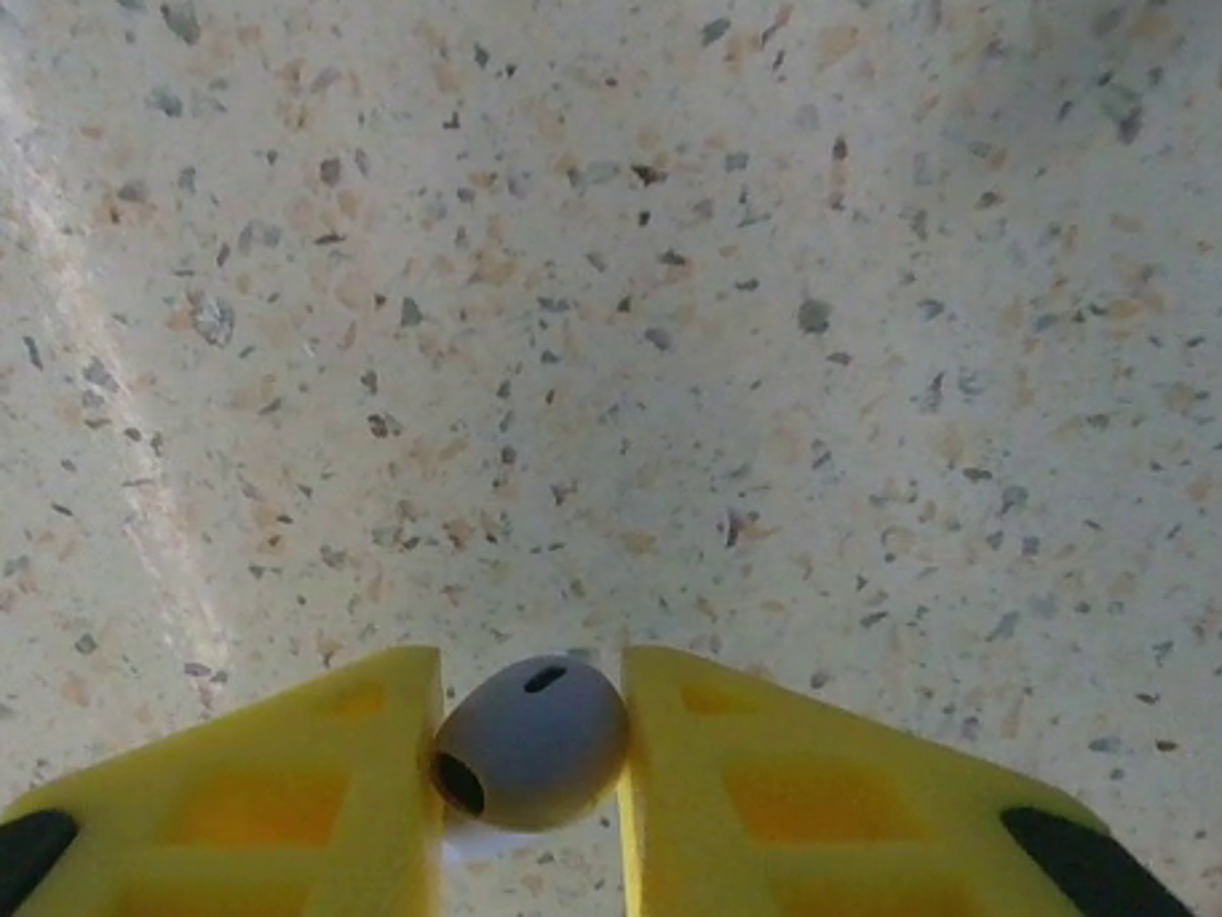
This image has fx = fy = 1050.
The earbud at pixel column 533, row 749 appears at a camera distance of 81 millimeters.
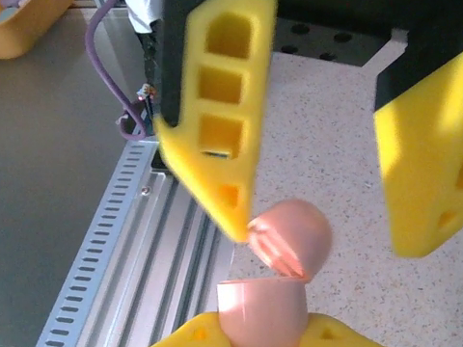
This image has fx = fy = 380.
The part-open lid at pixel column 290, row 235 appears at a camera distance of 90 millimeters.
